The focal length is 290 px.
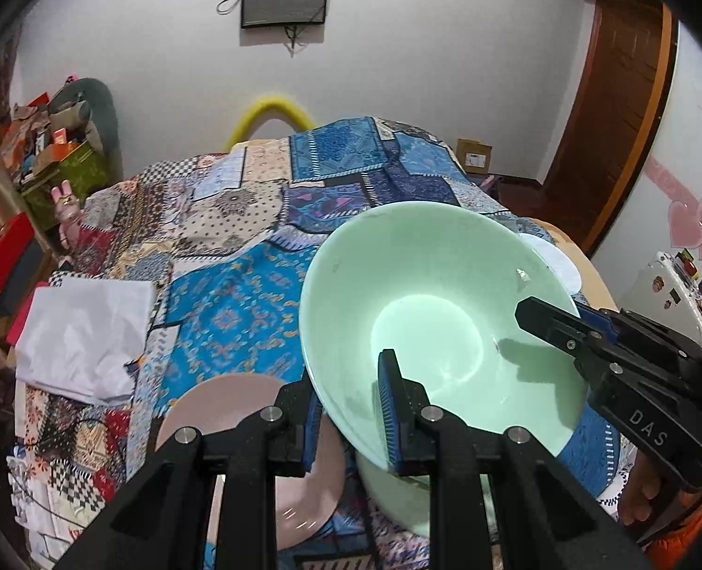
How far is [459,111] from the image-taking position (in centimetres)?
147.7

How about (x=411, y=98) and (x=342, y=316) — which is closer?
(x=342, y=316)

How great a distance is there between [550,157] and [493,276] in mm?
2484

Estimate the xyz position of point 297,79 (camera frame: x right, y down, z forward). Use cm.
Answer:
(-27.7, -105.2, 118.1)

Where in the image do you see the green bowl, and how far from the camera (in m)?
(426, 307), 0.167 m

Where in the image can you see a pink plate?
[240,406]

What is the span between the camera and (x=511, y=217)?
558 millimetres

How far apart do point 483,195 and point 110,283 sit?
35.81 inches

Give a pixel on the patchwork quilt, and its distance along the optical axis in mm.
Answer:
[240,302], 350 mm

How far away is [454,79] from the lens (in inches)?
51.43

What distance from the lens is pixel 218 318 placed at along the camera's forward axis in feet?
1.075

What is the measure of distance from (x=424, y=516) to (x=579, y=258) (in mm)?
510

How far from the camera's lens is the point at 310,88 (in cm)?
123.2

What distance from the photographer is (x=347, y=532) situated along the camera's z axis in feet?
0.588

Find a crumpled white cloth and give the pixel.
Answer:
[81, 339]

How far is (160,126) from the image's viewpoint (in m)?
1.115

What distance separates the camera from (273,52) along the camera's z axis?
1031mm

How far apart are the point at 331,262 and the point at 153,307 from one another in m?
0.526

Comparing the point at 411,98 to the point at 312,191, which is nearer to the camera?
the point at 312,191

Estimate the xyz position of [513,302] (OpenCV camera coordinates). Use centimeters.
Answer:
(10.0, 1.0, 15.6)

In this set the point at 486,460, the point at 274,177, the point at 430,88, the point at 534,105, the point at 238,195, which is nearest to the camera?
the point at 486,460
